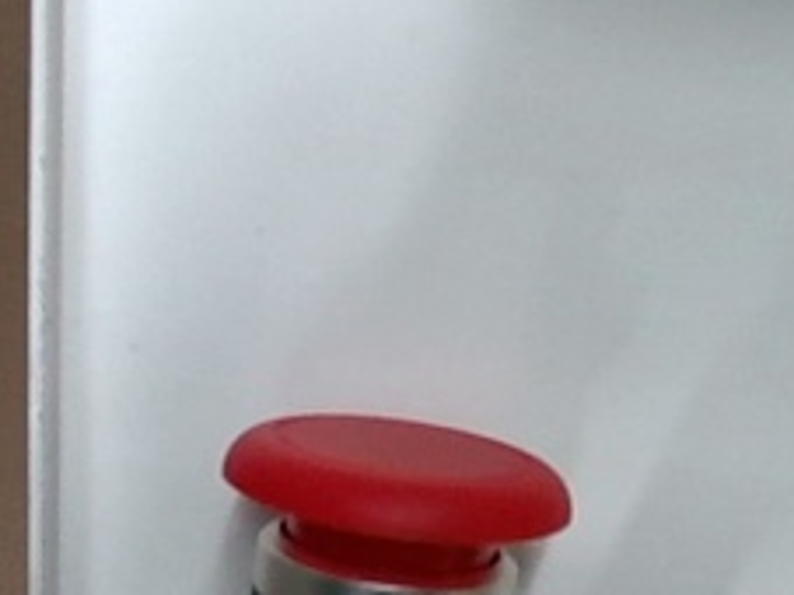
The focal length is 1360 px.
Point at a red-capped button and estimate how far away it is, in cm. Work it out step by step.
Location: (383, 498)
Edge pixels: (227, 472), (561, 528)
Apparent size = sqrt((561 - 227)**2 + (528 - 472)**2) = 339 px
Real size ~ 3.5 cm
Distance = focal length * real size / apparent size = 1360 * 3.5 / 339 = 14.0 cm
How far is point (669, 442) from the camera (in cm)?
15.9
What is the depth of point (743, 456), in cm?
15.9
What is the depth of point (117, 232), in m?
0.151
